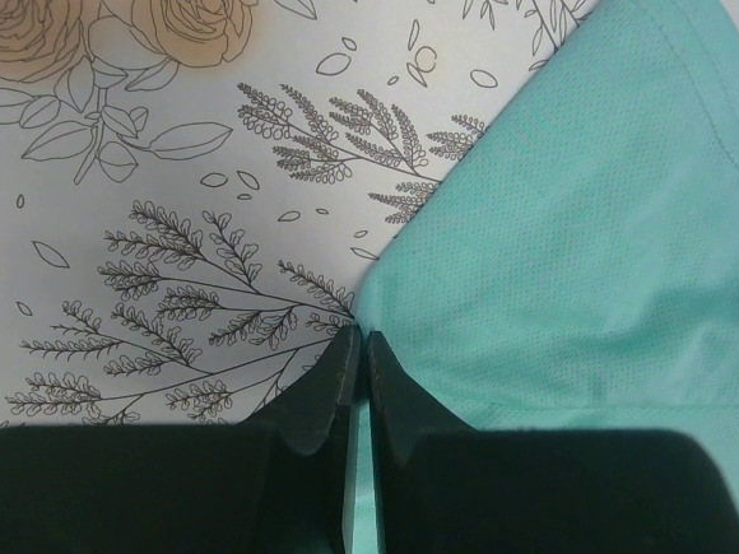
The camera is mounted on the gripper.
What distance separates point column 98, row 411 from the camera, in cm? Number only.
14.6
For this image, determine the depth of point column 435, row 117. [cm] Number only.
13.2
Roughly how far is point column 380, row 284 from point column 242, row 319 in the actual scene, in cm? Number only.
4.1
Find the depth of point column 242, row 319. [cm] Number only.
14.3
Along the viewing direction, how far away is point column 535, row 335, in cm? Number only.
15.4
